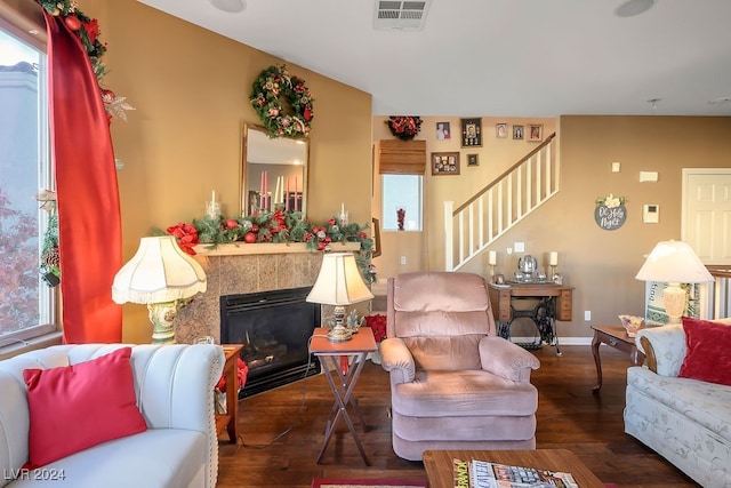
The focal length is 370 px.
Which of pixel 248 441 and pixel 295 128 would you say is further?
pixel 295 128

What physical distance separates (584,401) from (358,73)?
11.0 ft

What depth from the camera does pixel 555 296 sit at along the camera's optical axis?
4129 millimetres

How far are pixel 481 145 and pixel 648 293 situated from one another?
3.15 meters

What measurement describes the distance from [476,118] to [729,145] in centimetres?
297

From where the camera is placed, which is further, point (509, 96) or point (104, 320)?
point (509, 96)

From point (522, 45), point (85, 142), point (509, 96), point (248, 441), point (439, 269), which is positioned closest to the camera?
point (85, 142)

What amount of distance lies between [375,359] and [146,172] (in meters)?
2.56

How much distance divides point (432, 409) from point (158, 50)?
9.30 ft

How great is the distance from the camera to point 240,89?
292 centimetres

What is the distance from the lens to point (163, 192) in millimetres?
2512

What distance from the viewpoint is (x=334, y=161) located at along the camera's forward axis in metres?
3.58

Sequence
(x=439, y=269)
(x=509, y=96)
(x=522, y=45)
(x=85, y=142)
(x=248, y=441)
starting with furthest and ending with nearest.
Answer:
1. (x=439, y=269)
2. (x=509, y=96)
3. (x=522, y=45)
4. (x=248, y=441)
5. (x=85, y=142)

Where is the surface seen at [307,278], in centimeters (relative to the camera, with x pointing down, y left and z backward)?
(31, 52, -330)

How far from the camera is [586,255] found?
4434mm

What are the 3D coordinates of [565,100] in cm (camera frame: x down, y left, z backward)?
(-156, -217, -398)

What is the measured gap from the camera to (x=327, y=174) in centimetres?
353

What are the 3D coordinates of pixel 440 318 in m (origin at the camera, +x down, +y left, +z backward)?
(0.51, -0.52, -2.55)

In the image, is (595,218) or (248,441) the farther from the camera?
(595,218)

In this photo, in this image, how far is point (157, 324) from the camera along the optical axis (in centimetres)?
195

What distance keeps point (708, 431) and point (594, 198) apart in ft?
10.5

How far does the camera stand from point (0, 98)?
1798 mm

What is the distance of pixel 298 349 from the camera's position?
10.9 ft
